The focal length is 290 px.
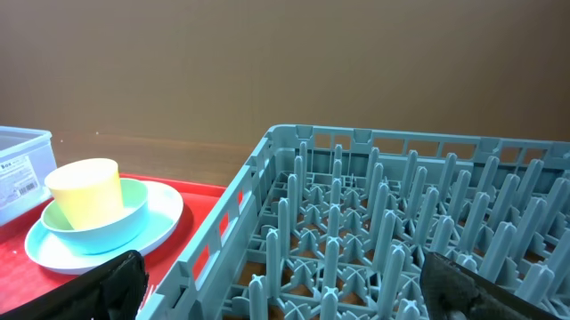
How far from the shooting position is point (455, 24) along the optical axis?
0.488 m

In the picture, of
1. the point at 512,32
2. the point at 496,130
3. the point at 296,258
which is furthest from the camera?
the point at 496,130

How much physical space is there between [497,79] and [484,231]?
31.3cm

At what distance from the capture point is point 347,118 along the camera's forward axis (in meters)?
0.592

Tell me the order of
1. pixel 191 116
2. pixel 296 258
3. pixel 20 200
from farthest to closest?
pixel 191 116, pixel 20 200, pixel 296 258

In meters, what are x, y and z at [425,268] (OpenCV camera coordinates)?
(0.046, 0.035, 0.092)

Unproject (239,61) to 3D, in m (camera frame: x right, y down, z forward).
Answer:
(-0.088, -0.199, 0.590)

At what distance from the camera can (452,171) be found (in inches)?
17.02

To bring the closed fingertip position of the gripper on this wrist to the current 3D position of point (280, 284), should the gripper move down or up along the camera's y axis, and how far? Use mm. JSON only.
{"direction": "down", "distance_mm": 89}

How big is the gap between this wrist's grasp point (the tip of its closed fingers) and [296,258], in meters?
0.247

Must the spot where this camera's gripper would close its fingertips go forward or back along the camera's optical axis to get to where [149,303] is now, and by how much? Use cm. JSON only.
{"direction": "forward", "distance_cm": 8.3}

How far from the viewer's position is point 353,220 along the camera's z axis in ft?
1.232

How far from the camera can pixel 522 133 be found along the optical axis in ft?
1.775

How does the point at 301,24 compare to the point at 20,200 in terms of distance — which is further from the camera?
the point at 301,24

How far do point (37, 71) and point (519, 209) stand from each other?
1.012 m

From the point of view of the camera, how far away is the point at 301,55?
0.560 m

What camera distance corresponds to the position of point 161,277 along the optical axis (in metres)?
0.318

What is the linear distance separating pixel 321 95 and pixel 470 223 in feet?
1.159

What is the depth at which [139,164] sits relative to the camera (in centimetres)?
58.2

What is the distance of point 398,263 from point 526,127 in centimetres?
49.4

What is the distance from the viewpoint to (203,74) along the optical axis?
617mm

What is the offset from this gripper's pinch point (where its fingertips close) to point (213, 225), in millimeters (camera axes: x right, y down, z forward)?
(-60, 23, 157)

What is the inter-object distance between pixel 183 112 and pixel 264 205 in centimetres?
36.7

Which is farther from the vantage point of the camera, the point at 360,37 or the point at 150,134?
the point at 150,134

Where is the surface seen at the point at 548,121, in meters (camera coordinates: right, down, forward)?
(0.487, -0.069, 0.524)

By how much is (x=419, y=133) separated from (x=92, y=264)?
0.479 m

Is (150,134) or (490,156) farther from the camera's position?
(150,134)
